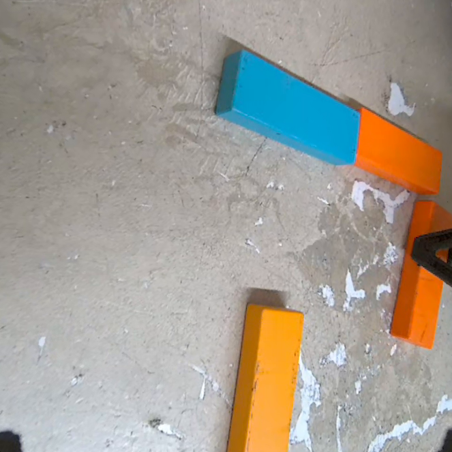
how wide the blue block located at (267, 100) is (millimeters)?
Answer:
about 33 mm
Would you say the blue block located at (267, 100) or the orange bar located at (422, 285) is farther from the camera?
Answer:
the orange bar
